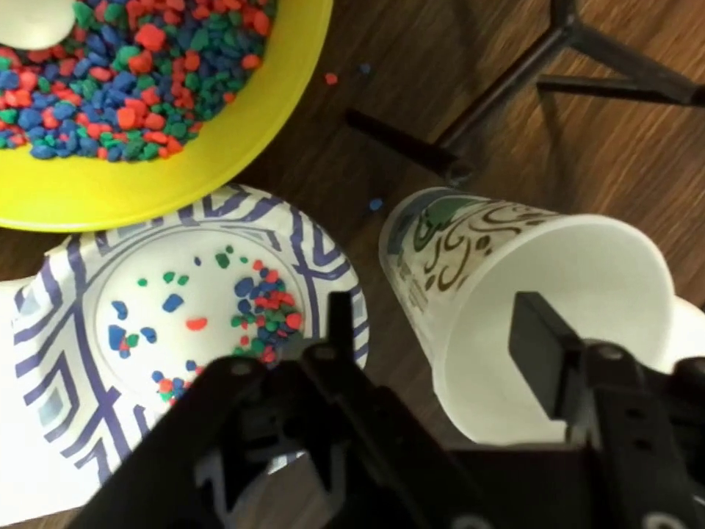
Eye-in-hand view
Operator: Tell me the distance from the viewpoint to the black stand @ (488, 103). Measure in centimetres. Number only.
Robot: 17.0
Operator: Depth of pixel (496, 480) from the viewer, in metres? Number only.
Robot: 0.088
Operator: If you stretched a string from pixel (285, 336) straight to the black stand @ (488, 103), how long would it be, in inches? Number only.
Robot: 6.2
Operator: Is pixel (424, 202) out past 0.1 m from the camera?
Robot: Yes.
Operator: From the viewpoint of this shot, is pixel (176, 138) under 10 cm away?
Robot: No.
